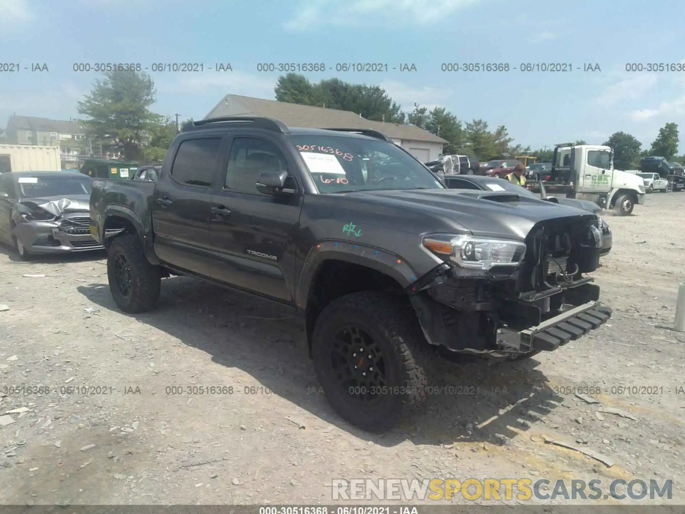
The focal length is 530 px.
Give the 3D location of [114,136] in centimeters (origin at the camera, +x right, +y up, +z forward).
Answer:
(-1848, 974, 4259)

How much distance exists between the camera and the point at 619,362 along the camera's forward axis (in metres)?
4.79

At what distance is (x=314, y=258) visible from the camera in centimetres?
365

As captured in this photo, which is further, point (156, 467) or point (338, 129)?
point (338, 129)

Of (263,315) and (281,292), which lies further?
(263,315)

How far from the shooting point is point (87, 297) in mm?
6816

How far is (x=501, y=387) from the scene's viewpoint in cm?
426

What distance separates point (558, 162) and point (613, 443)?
17.5m

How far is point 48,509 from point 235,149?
118 inches

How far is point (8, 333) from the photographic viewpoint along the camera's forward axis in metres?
5.46

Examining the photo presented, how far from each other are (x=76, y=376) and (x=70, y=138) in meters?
81.6

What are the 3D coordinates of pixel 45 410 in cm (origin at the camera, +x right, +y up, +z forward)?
(-219, -113, 387)

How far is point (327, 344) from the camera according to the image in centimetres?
366

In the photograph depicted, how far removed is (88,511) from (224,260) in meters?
2.22

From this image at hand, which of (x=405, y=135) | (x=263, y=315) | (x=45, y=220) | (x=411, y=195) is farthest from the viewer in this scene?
(x=405, y=135)

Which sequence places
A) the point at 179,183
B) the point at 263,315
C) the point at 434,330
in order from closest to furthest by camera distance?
the point at 434,330 → the point at 179,183 → the point at 263,315

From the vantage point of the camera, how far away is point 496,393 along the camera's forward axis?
13.7 ft

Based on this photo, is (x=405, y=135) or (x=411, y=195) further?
(x=405, y=135)

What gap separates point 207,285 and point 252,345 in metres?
2.37

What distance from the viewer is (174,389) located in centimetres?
420

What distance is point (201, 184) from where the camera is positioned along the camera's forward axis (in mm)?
4863

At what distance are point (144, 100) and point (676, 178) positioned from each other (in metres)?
42.4

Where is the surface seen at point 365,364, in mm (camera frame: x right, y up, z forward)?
(154, -713, 3477)
